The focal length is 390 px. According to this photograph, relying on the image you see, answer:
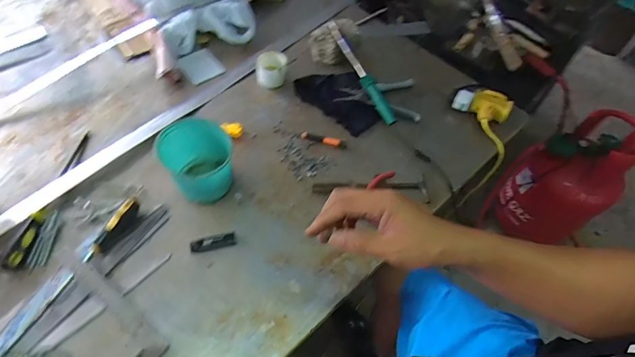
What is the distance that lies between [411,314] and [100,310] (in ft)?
1.692

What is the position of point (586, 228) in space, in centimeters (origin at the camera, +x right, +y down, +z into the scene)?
(114.5, 21.2, 164.3)

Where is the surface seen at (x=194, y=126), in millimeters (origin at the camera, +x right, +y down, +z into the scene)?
(-224, -95, 701)

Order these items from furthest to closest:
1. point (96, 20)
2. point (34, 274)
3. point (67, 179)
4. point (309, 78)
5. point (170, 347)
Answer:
point (96, 20)
point (309, 78)
point (67, 179)
point (34, 274)
point (170, 347)

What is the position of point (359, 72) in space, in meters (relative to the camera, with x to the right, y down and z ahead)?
(0.096, -0.241, 0.874)

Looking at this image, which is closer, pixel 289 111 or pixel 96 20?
pixel 289 111

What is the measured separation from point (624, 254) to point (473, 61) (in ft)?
3.430

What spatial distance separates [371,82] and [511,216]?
3.265 feet

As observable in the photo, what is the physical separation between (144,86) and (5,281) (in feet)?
1.500

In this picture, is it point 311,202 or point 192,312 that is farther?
point 311,202

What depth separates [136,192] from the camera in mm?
704

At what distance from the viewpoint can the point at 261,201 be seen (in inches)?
28.75

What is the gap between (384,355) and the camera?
1086mm

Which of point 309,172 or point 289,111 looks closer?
point 309,172

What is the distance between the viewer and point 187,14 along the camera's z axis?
920 millimetres

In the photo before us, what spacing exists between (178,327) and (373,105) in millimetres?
581

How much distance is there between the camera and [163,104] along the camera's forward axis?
2.823ft

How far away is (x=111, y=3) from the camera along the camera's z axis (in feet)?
3.247

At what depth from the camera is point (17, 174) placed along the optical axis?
733 mm

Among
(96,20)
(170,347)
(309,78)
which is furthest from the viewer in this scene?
(96,20)

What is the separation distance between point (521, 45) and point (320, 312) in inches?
49.19

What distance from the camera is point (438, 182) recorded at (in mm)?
765

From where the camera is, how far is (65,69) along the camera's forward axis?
90.7 centimetres
